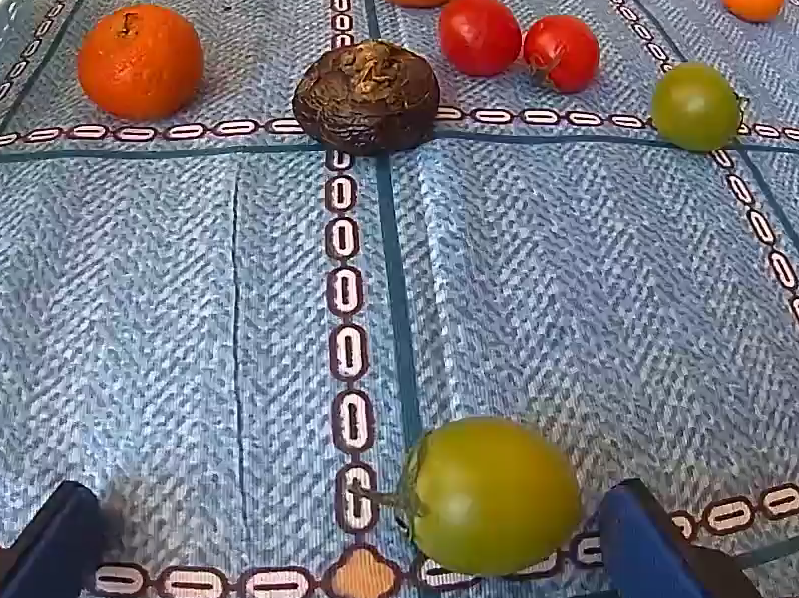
Should a gripper that must stay clear of the dark shrivelled fruit at pixel (366, 97) avoid moving right from the large mandarin at pixel (142, 59), as seen by the camera?
=> yes
For someone opposite the camera, to bring the large mandarin at pixel (142, 59) closer to the dark shrivelled fruit at pixel (366, 97), should I say move it to your right or left?
=> left
